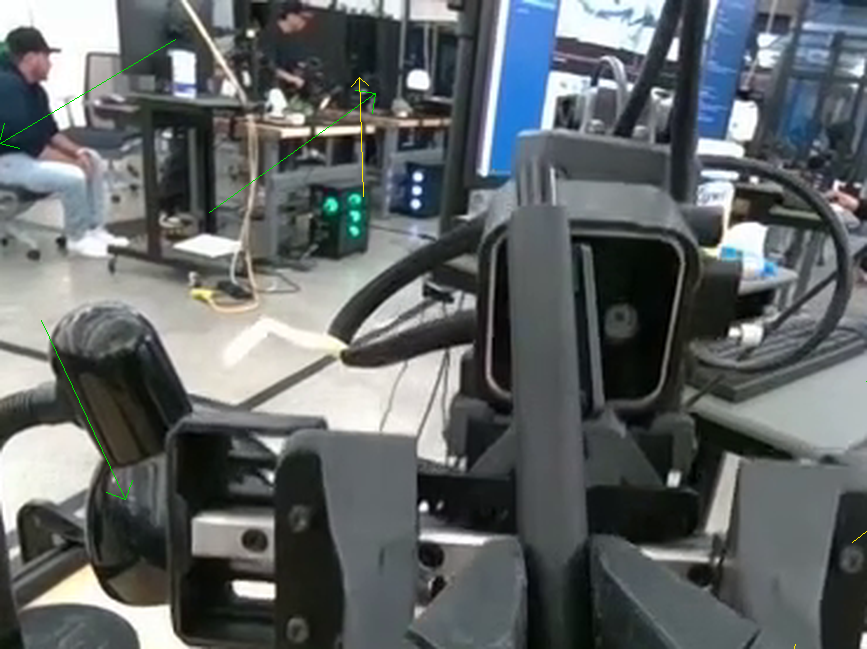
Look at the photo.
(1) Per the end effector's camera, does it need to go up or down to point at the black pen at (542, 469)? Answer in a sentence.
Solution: It's up.
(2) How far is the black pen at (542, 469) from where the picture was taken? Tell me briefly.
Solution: Maybe 0.107 m.
